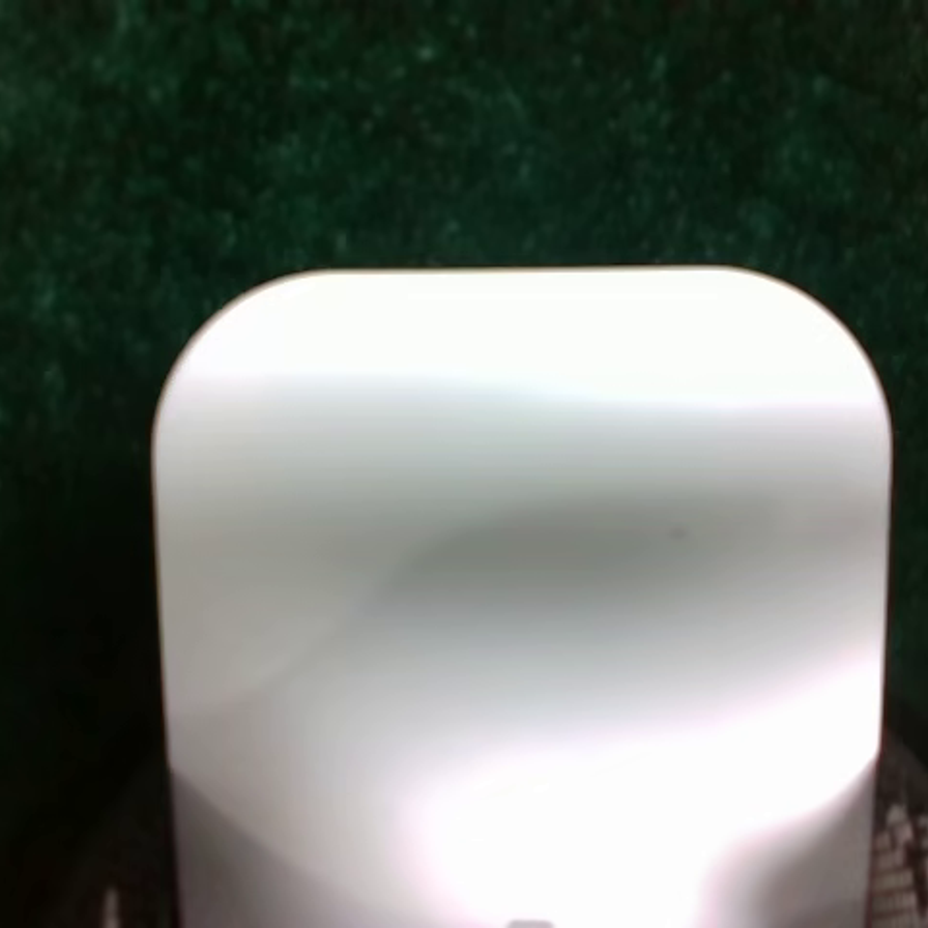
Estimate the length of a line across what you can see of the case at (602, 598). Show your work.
Real size: about 5.8 cm
Endpoints: (159, 598), (886, 598)
Size in the image = 886 - 159 = 727 px
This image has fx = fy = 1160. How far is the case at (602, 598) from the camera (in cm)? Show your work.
Distance = focal length * real size / size in the image = 1160 * 5.8 / 727 = 9.3 cm
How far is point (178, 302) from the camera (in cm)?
11.3
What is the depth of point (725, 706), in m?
0.094
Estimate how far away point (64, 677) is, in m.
0.124
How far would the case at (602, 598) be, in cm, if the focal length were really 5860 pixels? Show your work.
Distance = focal length * real size / size in the image = 5860 * 5.8 / 727 = 46.8 cm
